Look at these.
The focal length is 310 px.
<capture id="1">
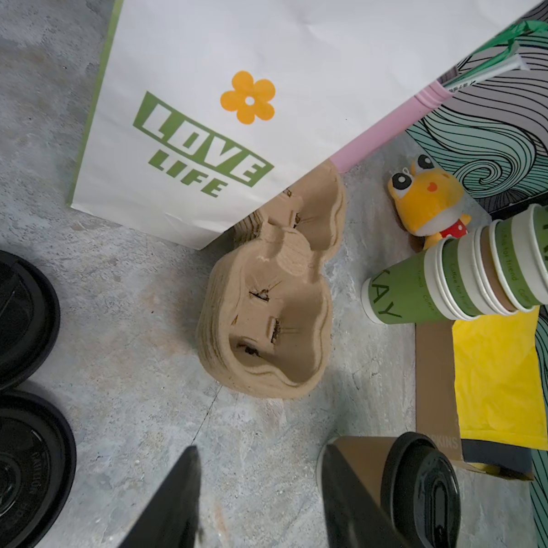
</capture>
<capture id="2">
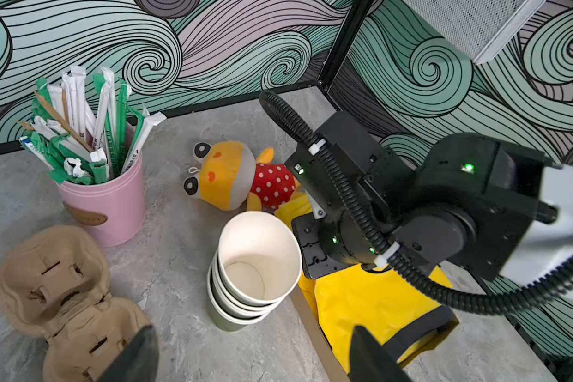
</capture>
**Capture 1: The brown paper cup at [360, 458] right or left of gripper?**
Right

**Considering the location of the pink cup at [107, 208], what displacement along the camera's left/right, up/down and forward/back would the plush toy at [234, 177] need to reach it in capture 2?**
15 cm left, 3 cm down and 11 cm back

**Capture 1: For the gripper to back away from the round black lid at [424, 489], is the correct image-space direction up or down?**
Up

